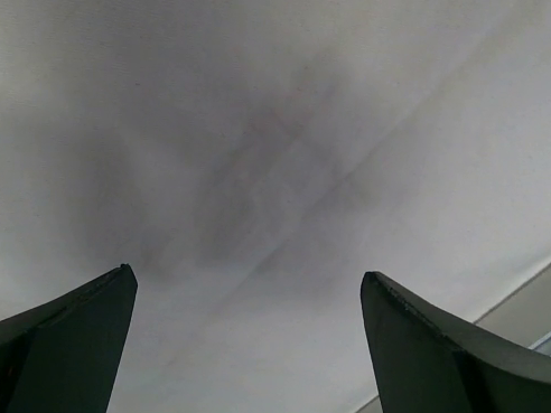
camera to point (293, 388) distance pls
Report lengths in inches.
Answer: Close to 9.6 in.
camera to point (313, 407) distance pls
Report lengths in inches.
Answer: Close to 10.3 in.
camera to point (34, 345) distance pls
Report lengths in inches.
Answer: Close to 3.3 in.
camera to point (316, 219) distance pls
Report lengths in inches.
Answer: Close to 7.2 in.
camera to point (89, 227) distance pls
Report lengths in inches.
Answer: Close to 6.2 in.
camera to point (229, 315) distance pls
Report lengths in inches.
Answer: Close to 7.8 in.
